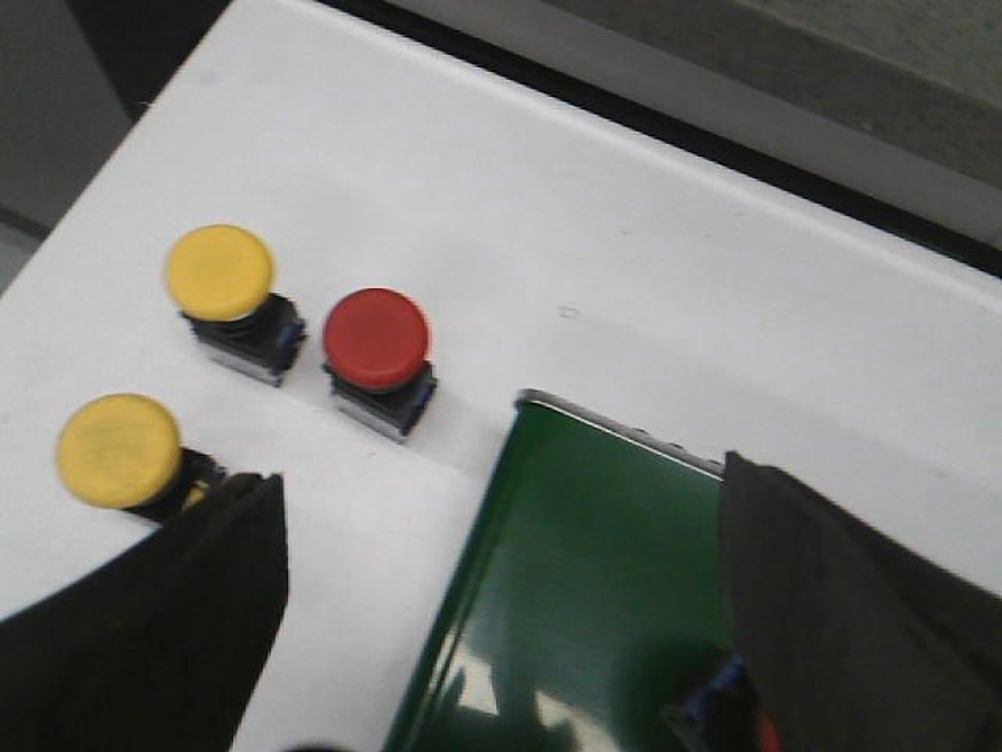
Input: Would you be wrong to say the yellow button located at (119, 442) is in neither the centre nor the left of the picture?
(A) no
(B) yes
Output: B
Input: If a scanner read the photo column by column starting from the left, which would it reach first: the yellow button located at (119, 442) or the red button located at (378, 329)?
(A) the red button
(B) the yellow button
Output: B
